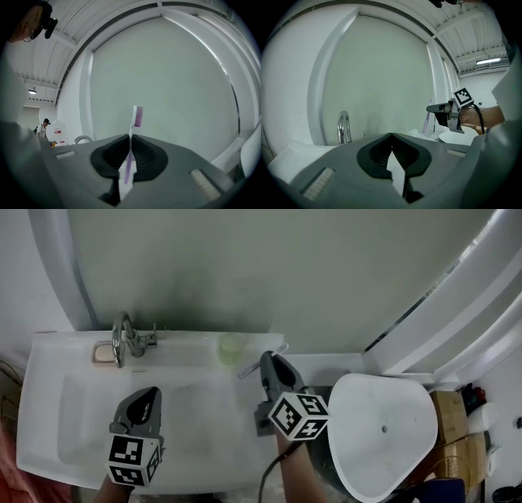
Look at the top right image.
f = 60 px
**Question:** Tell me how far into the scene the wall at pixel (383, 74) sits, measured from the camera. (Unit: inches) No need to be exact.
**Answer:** 20 inches

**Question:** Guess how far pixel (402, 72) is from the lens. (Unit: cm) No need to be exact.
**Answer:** 63 centimeters

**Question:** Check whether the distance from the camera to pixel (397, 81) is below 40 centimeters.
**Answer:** no

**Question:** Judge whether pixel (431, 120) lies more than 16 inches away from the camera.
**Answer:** yes

